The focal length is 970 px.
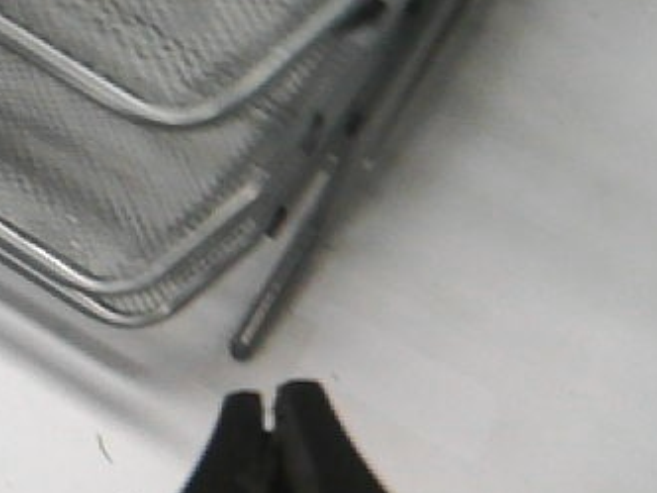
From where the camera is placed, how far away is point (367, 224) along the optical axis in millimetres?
385

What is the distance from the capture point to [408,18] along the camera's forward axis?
27.7 centimetres

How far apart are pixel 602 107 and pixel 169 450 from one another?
0.763 feet

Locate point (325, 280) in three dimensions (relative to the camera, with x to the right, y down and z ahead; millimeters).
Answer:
(-1, 13, 373)

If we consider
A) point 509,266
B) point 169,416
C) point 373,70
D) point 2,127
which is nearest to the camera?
point 373,70

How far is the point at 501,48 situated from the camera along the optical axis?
1.403 feet

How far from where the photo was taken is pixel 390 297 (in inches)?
14.78

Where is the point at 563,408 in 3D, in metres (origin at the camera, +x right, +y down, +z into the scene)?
(0.086, 0.060, 0.372)

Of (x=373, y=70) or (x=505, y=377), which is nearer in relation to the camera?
(x=373, y=70)

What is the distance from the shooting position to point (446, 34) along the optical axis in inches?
16.40

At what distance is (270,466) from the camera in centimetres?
9.3

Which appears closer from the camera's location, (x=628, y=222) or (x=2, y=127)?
(x=2, y=127)

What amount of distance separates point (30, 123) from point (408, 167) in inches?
5.95

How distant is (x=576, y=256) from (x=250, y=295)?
0.434ft

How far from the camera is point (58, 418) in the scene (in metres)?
0.336

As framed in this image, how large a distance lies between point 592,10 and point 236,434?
38.9cm

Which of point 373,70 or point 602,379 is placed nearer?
point 373,70

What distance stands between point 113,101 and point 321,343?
0.572ft

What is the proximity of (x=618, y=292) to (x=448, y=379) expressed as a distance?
81mm

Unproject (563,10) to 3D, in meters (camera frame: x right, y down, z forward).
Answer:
(0.105, -0.106, 0.441)

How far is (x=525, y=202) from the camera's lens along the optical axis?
40.2 centimetres

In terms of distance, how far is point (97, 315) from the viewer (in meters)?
0.306

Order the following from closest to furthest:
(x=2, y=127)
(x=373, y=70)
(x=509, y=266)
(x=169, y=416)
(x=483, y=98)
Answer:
(x=373, y=70), (x=169, y=416), (x=2, y=127), (x=509, y=266), (x=483, y=98)
